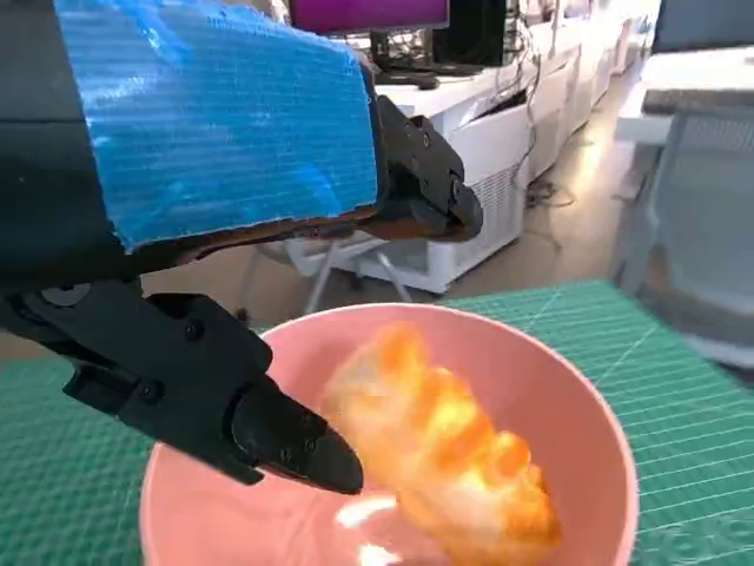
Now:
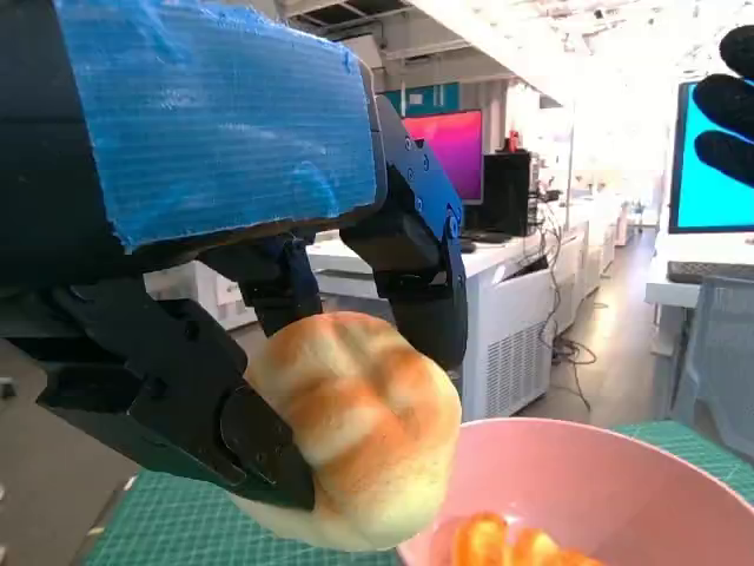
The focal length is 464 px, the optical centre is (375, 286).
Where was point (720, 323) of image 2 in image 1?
[688, 161]
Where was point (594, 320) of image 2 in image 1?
[577, 159]
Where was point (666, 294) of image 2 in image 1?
[637, 129]
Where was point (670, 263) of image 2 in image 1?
[648, 92]
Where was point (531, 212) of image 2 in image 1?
[508, 37]
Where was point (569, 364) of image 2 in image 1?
[544, 208]
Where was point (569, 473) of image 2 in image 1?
[435, 359]
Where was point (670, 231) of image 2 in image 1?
[653, 51]
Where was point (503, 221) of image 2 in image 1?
[474, 48]
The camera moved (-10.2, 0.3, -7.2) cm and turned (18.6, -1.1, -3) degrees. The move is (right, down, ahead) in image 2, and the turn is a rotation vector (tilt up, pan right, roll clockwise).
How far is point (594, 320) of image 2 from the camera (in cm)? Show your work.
Match in image 1: (577, 159)
Lens distortion: small
Without the rotation = (577, 159) rotated by (-18.6, 1.1, 3) degrees = (584, 323)
Parallax in x = 584 - 594 = -10 px
Pixels from centre = 584 - 375 = 209 px
Depth = (focal length * move right - pixels from centre * move ahead) / parallax = (464 * (-10.2) - 209 * (-7.2)) / (-10) = (-4732.8 - (-1504.8)) / (-10) = -3228 / (-10) = 322.8 cm
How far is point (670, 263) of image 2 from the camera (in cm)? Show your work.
Match in image 1: (648, 92)
Lens distortion: small
Without the rotation = (648, 92) rotated by (-18.6, 1.1, 3) degrees = (646, 265)
Parallax in x = 646 - 670 = -24 px
Pixels from centre = 646 - 375 = 271 px
Depth = (focal length * move right - pixels from centre * move ahead) / parallax = (464 * (-10.2) - 271 * (-7.2)) / (-24) = (-4732.8 - (-1951.2)) / (-24) = -2781.6 / (-24) = 115.9 cm
